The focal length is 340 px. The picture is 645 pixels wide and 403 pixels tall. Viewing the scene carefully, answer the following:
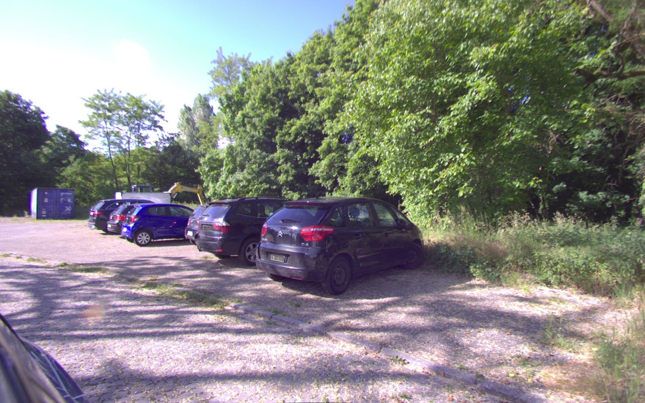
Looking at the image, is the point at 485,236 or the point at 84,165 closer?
the point at 485,236

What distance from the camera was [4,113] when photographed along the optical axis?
37017mm

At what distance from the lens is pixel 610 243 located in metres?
5.95

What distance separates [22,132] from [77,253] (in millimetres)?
42982

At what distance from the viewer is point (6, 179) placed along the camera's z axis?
36.3 metres

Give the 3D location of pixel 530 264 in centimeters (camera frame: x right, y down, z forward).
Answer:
(423, 124, 667)

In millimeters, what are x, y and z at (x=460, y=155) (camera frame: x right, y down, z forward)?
(4821, -1470, 11285)

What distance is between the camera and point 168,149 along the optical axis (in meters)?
49.0

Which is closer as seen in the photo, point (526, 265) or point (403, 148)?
point (526, 265)

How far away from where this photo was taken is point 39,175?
40152mm

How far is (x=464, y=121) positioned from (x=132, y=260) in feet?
35.6

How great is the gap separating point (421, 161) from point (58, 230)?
63.2 feet

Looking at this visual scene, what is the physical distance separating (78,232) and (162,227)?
27.0ft

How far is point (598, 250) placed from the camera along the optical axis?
5971mm

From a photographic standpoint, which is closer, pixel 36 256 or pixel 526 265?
pixel 526 265

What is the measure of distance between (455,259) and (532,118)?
6.11 metres

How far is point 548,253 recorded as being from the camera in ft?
21.2

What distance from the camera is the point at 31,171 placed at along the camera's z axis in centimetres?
3773

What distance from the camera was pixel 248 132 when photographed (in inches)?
1140

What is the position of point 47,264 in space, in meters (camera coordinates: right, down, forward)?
(-6.83, 1.59, 8.47)

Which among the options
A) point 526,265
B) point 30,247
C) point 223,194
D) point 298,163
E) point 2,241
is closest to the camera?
point 526,265

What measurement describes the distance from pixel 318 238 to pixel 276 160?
2230 centimetres

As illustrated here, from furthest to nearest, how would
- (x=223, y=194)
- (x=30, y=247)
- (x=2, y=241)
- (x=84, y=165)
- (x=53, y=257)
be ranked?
(x=84, y=165), (x=223, y=194), (x=2, y=241), (x=30, y=247), (x=53, y=257)
